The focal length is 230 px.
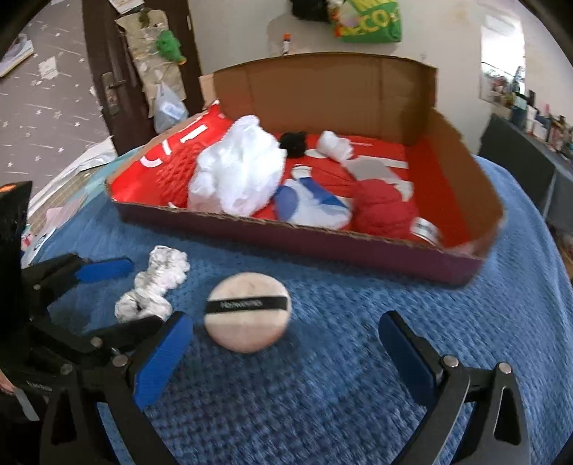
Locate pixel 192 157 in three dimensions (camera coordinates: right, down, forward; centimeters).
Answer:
(-9.9, -8.1, 21.9)

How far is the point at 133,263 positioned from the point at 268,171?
0.15 metres

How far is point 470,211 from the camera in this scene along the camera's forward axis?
123 mm

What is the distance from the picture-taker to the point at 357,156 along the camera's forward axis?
278 millimetres

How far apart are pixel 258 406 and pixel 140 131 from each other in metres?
1.43

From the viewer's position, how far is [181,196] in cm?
21.7

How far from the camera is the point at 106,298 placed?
0.506 feet

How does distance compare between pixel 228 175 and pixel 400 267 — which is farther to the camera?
pixel 228 175

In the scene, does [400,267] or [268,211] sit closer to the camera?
[400,267]

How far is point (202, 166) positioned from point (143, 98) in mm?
1323

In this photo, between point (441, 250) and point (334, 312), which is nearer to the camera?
point (441, 250)

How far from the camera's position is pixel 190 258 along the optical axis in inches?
7.03

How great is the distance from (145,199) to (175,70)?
1370 mm

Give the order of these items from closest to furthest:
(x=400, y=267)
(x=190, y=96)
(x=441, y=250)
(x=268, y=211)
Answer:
(x=441, y=250)
(x=400, y=267)
(x=268, y=211)
(x=190, y=96)

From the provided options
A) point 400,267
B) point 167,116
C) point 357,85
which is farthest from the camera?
point 167,116

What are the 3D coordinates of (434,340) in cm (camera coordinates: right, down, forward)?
(9.0, 6.3, 10.3)

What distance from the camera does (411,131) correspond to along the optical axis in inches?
11.07

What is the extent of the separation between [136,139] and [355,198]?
1.34 metres

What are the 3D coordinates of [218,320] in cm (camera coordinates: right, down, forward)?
(-3.9, 5.0, 12.0)

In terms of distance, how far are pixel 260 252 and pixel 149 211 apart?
11.1 centimetres

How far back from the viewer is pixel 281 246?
15.7cm

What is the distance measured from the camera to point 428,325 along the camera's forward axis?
0.11m

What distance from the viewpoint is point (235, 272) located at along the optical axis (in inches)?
6.39
